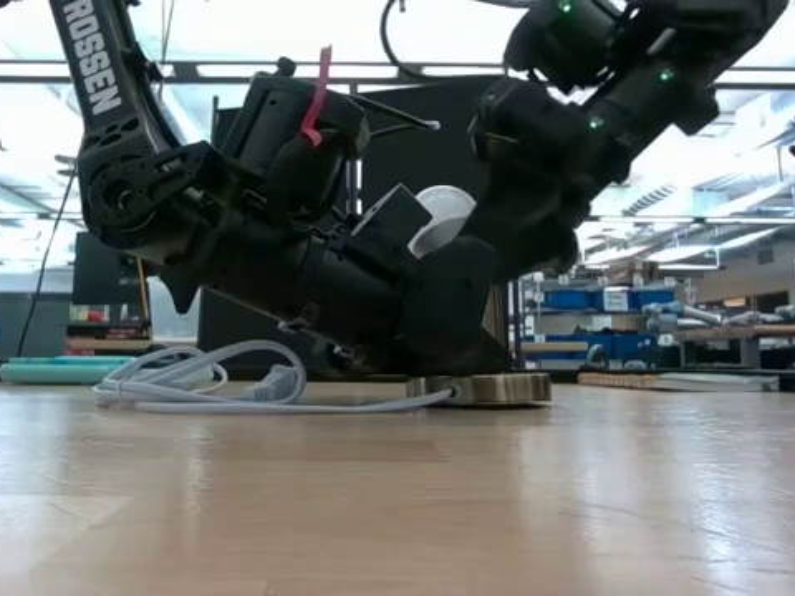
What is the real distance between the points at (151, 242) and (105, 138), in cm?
7.1
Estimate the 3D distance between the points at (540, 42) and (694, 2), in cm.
9.8
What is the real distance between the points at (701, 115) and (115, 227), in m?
0.405
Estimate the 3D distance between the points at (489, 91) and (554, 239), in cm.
14.1
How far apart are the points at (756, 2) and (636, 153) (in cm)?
12.0
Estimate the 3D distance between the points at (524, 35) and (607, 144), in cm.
10.7
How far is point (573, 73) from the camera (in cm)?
39.5
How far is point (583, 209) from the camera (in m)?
0.392
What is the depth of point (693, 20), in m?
0.367
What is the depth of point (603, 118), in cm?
37.6
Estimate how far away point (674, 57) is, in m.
0.402
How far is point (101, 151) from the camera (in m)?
0.310
